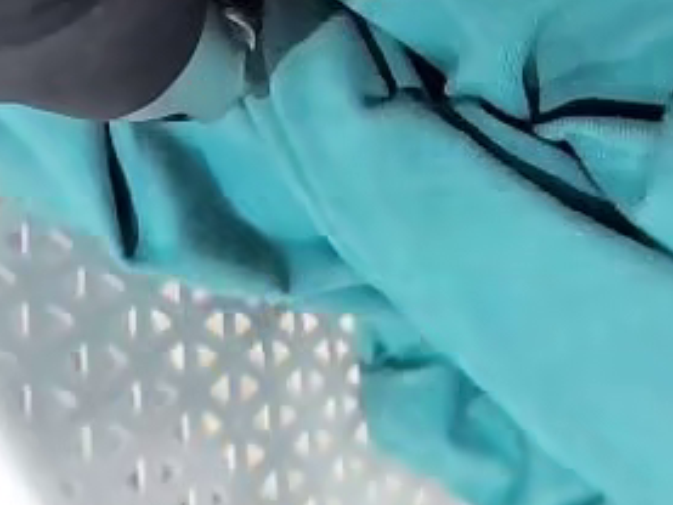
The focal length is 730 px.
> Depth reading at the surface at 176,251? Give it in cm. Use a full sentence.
Measured from the camera, the surface at 176,251 is 12.3 cm away.
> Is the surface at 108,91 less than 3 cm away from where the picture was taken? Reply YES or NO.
NO
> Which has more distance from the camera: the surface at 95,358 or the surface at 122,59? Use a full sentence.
Comparing the surface at 95,358 and the surface at 122,59, the more distant object is the surface at 95,358.
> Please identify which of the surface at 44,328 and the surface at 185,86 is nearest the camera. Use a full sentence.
Comparing the surface at 44,328 with the surface at 185,86, the nearer to the camera is the surface at 185,86.
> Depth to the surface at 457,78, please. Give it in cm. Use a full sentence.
The estimated depth of the surface at 457,78 from the camera is 10.3 cm.
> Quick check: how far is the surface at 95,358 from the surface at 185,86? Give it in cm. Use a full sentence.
The real-world distance between the surface at 95,358 and the surface at 185,86 is approximately 6.9 cm.
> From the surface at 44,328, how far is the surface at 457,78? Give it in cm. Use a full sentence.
The surface at 44,328 and the surface at 457,78 sit about 8.6 cm from each other.
